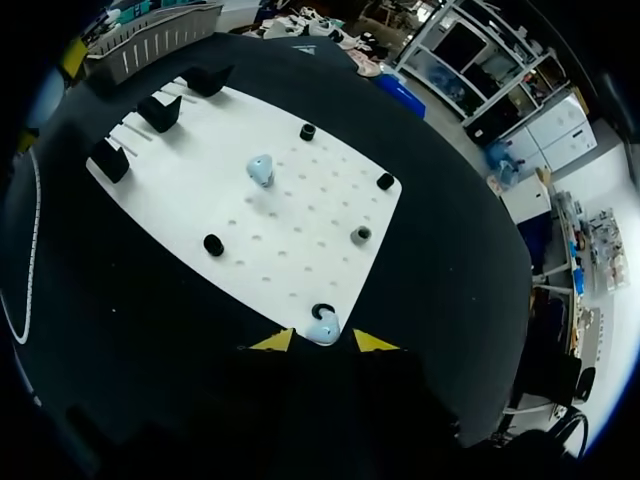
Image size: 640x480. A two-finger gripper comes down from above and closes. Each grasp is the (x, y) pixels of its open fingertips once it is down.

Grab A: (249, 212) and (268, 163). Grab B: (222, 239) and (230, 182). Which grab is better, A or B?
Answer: A

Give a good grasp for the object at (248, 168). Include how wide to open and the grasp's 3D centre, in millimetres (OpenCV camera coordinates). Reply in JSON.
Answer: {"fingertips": [[233, 176], [286, 195]], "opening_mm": 40, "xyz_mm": [-44, -45, 134]}

